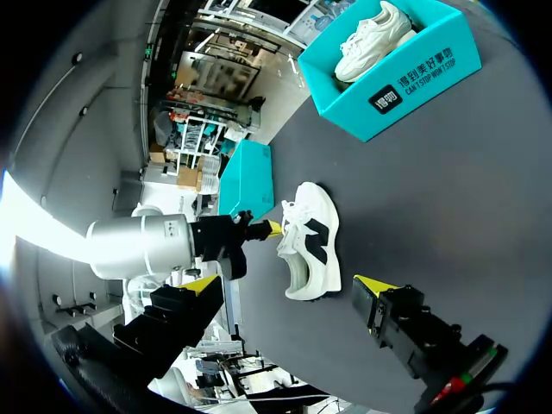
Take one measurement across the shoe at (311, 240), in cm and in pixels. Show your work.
Actual size: about 12.6 cm
Edge pixels: (281, 242), (335, 240)
Size in pixels = sqrt((335 - 281)^2 + (242 - 240)^2) = 54 px
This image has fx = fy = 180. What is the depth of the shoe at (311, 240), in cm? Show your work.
Distance = focal length * actual size / size in pixels = 180 * 12.6 / 54 = 42.0 cm
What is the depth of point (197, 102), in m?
2.547
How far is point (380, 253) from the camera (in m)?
0.312
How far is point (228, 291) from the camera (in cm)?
124.5
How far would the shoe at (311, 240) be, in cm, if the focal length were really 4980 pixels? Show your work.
Distance = focal length * actual size / size in pixels = 4980 * 12.6 / 54 = 1162.0 cm
